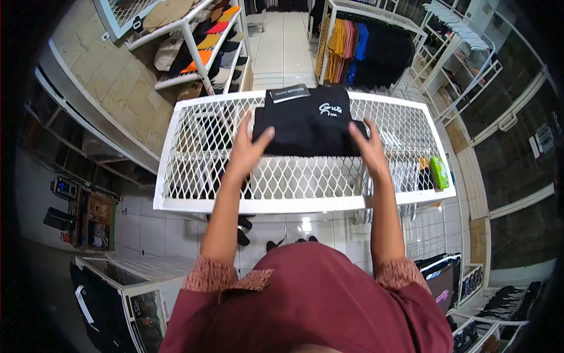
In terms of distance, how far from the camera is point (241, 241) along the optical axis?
89.6 cm

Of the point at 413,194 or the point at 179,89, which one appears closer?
the point at 413,194

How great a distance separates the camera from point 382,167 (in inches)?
14.16

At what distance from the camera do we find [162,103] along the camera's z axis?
0.656 metres

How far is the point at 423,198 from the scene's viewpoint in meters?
0.440

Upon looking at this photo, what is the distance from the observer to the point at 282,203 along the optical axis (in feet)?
2.477

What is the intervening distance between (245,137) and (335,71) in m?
1.699

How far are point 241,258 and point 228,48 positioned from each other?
164.9 centimetres

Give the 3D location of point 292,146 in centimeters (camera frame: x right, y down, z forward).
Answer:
(0.0, -6.9, 43.8)

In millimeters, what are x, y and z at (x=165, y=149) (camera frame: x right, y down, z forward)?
(-408, -84, 475)

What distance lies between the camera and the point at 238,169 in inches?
13.65

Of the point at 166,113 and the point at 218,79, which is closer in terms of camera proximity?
the point at 166,113

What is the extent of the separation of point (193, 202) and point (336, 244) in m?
1.280

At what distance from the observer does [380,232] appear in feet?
1.213

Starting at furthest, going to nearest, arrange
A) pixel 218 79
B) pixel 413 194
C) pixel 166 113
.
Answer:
1. pixel 218 79
2. pixel 166 113
3. pixel 413 194

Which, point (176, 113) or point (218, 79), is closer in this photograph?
point (176, 113)

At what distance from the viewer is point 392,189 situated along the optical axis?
13.99 inches

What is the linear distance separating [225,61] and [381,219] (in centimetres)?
125.1

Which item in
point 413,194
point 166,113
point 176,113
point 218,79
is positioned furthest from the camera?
point 218,79

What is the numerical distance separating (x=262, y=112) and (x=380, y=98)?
1.386ft

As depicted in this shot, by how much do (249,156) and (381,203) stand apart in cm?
30.5

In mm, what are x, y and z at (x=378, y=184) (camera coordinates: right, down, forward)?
(191, 20, 369)

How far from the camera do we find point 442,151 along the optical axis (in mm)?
494
